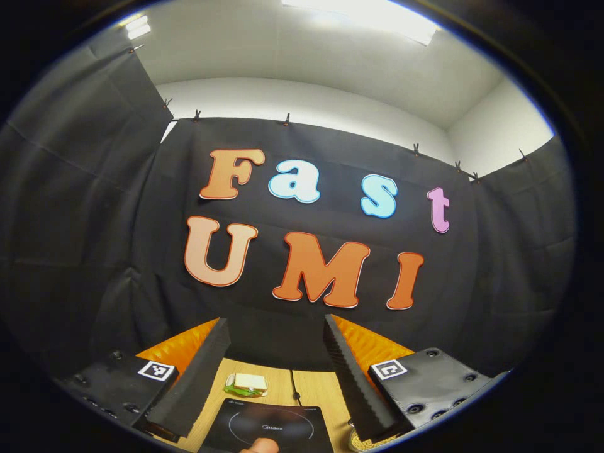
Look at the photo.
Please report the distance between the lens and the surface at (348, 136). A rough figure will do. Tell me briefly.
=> The surface at (348, 136) has a depth from the camera of 104 centimetres.
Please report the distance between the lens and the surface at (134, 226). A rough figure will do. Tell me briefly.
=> The surface at (134, 226) has a depth from the camera of 67 centimetres.
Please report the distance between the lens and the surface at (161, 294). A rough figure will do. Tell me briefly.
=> The surface at (161, 294) has a depth from the camera of 71 centimetres.
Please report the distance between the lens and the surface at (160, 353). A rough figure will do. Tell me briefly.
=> The surface at (160, 353) has a depth from the camera of 7 centimetres.
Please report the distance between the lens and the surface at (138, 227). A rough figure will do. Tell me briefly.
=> The surface at (138, 227) has a depth from the camera of 69 centimetres.
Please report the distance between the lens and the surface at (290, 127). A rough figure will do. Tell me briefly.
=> The surface at (290, 127) has a depth from the camera of 104 centimetres.
